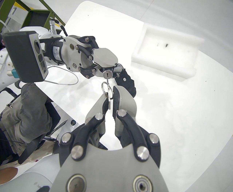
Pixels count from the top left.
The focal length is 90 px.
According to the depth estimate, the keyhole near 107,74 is 18.1 centimeters from the camera.
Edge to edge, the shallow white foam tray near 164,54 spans 16.7 centimeters.
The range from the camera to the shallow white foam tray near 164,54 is 36.7 centimeters.
